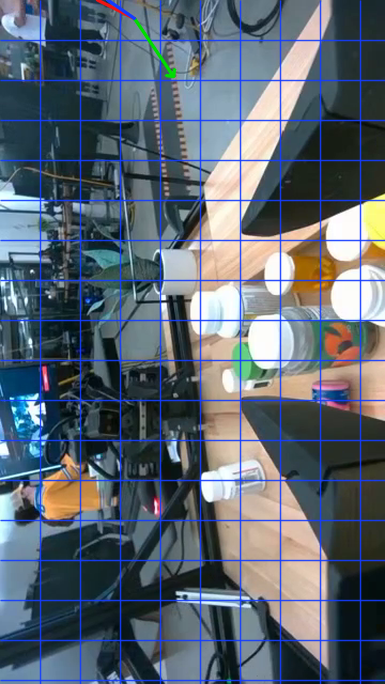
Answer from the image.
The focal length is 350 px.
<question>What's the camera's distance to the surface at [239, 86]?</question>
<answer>196 centimeters.</answer>
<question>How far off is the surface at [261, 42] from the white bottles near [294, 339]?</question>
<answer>212 centimeters.</answer>
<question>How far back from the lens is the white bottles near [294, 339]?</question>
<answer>30 centimeters.</answer>
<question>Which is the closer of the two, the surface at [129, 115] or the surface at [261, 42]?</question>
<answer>The surface at [261, 42].</answer>
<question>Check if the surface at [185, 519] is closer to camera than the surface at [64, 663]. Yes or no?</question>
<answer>Yes.</answer>
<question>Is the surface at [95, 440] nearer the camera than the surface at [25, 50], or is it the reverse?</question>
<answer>The surface at [95, 440].</answer>
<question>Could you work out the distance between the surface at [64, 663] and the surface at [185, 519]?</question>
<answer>428 centimeters.</answer>
